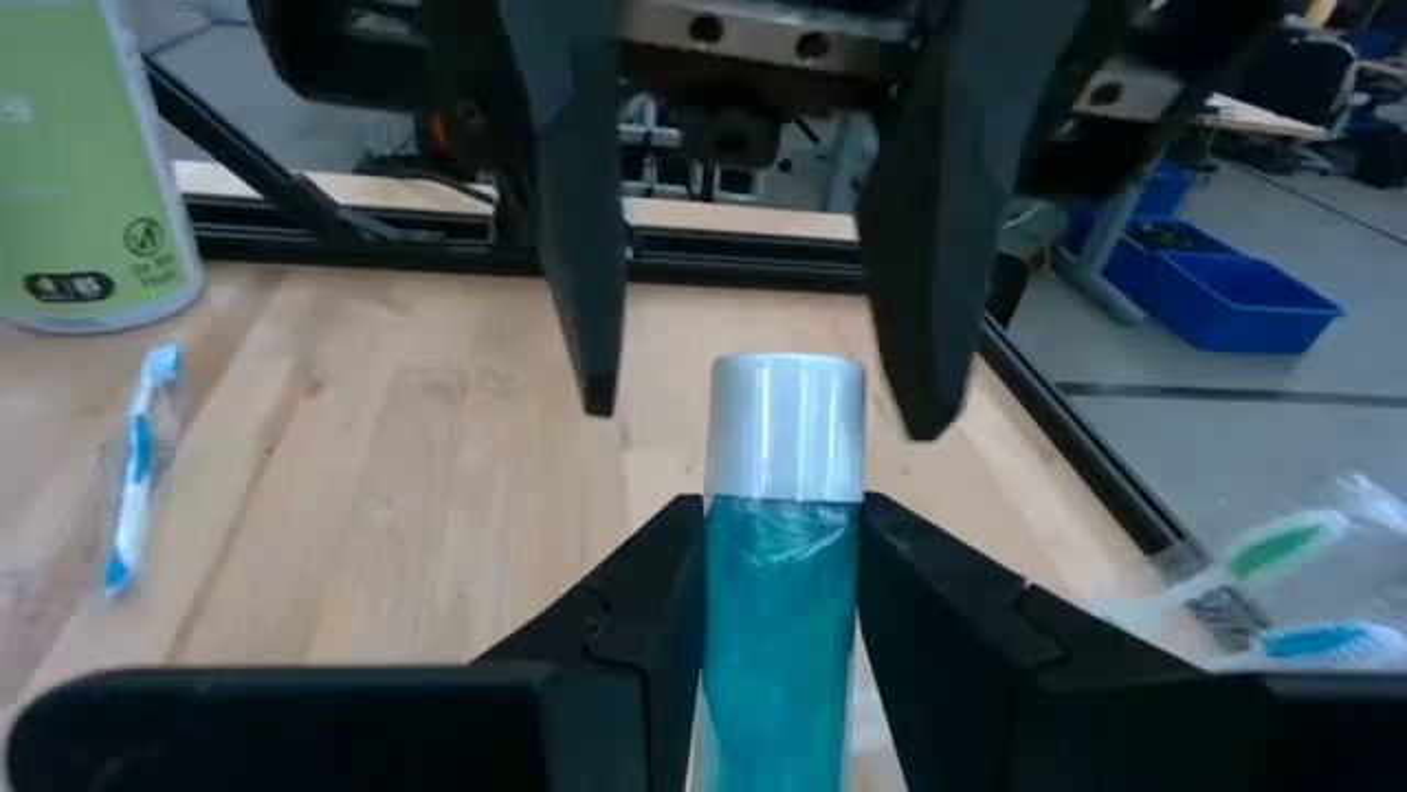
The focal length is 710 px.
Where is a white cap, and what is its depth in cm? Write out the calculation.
Position in the image: (788, 397)
Edges: (712, 422), (865, 431)
Apparent span = √((865 - 712)² + (431 - 422)²) = 153 px
Physical span ≈ 2.2 cm
Depth = focal length × physical span / apparent span = 710 × 2.2 / 153 = 10.2 cm
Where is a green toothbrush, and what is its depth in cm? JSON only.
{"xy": [1271, 551], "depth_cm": 18.9}
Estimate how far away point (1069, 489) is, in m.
0.46
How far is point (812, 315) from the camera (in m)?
0.59
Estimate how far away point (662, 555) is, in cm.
8.1
